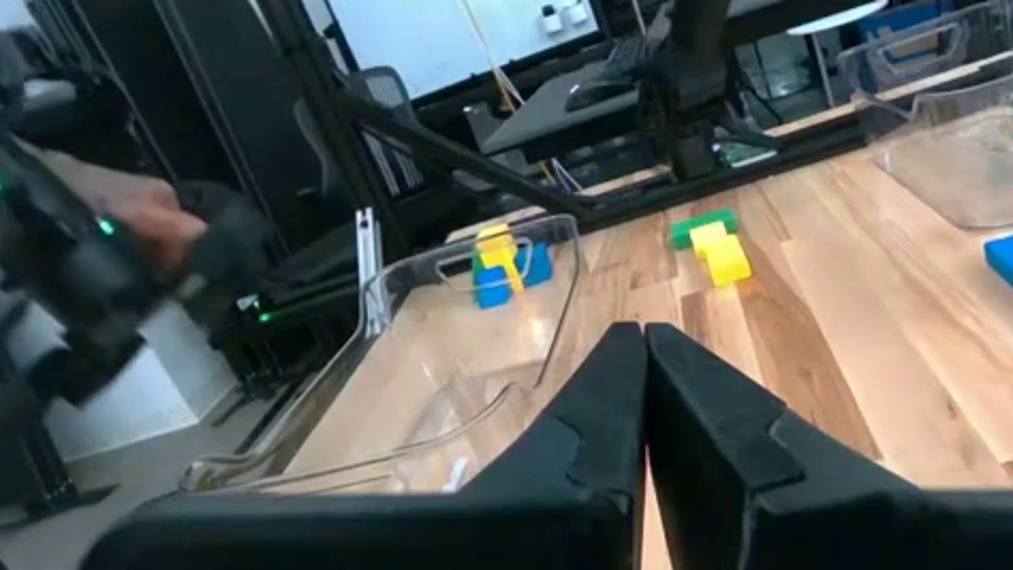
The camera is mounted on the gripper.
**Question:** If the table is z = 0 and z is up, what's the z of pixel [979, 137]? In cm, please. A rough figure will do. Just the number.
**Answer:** 7

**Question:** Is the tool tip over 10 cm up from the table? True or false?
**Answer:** true

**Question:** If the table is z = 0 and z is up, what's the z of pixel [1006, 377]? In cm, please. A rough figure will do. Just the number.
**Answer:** 0

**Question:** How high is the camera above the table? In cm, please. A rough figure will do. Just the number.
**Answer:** 25

